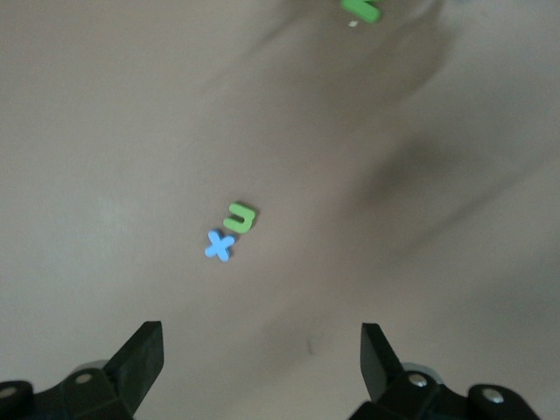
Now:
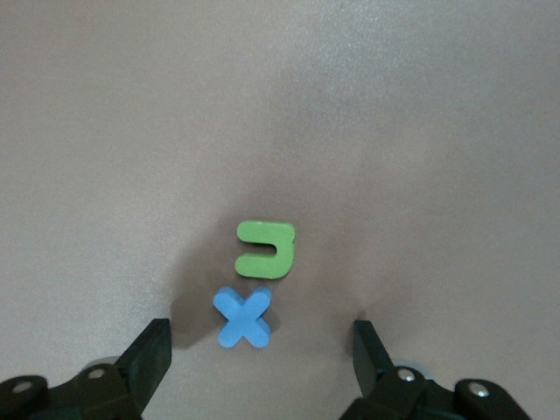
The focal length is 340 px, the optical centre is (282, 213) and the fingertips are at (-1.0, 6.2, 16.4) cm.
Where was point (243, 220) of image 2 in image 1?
[233, 203]
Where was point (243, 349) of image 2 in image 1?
[216, 260]
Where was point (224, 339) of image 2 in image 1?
[208, 253]
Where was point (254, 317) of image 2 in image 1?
[225, 247]
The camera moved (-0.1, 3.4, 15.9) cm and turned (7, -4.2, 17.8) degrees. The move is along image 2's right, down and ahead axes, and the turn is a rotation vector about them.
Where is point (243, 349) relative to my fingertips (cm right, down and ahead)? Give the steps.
Same point in image 1: (216, 260)
Lens distortion: small
Without the rotation = (216, 260) rotated by (-7, 4.2, -17.8) degrees = (264, 317)
Shift in y = 317 − 349 = -32 px
Pixels from centre = 317 − 213 = 104 px
Depth = (focal length × move down − pixels from centre × move ahead) ÷ shift = (340 × 3.4 − 104 × 15.9) ÷ (-32) = (1156 − 1653.6) ÷ (-32) = -497.6 ÷ (-32) = 15.6 cm
Right of the camera = (x − centre x) × depth ÷ focal length = (243 − 282) × 15.6 ÷ 340 = -1.8 cm
Down from the camera = (y − centre y) × depth ÷ focal length = (349 − 213) × 15.6 ÷ 340 = 6.2 cm
From the fingertips = (right, down, depth) − fingertips = (-1.8, 6.2, 15.6) − (-1.0, 6.2, 16.4) = (-0.8, 0.0, -0.8) cm
Is that point where the fingertips would close? yes
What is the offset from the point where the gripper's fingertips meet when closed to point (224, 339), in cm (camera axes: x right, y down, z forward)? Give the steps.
Same point in image 1: (208, 253)
Lens distortion: small
Without the rotation = (208, 253) rotated by (-7, 4.2, -17.8) degrees = (254, 312)
Shift in x = 254 − 224 = 30 px
Pixels from centre = 254 − 282 = -28 px
Depth = (focal length × move right − pixels from centre × move ahead) ÷ shift = (340 × (-0.1) − (-28) × 15.9) ÷ 30 = (-34 − (-445.2)) ÷ 30 = 411.2 ÷ 30 = 13.7 cm
Right of the camera = (x − centre x) × depth ÷ focal length = (224 − 282) × 13.7 ÷ 340 = -2.3 cm
Down from the camera = (y − centre y) × depth ÷ focal length = (339 − 213) × 13.7 ÷ 340 = 5.1 cm
From the fingertips = (right, down, depth) − fingertips = (-2.3, 5.1, 13.7) − (-1.0, 6.2, 16.4) = (-1.3, -1.1, -2.7) cm
Is that point where the fingertips would close? maybe
